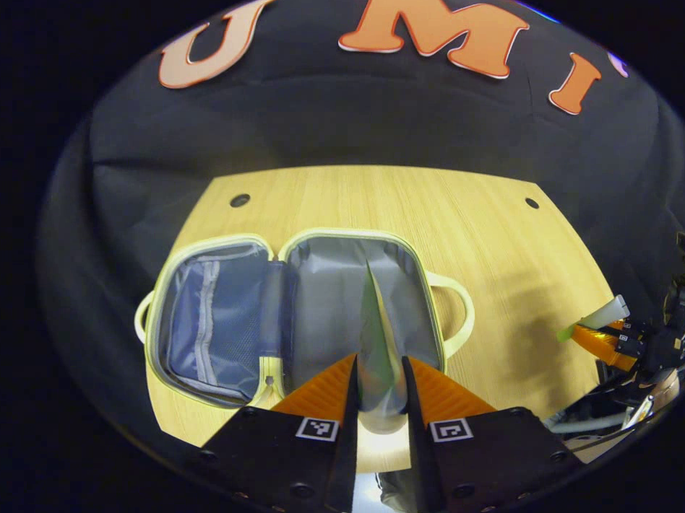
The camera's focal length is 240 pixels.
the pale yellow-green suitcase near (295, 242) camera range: 38.3 centimetres
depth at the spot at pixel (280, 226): 50.1 centimetres
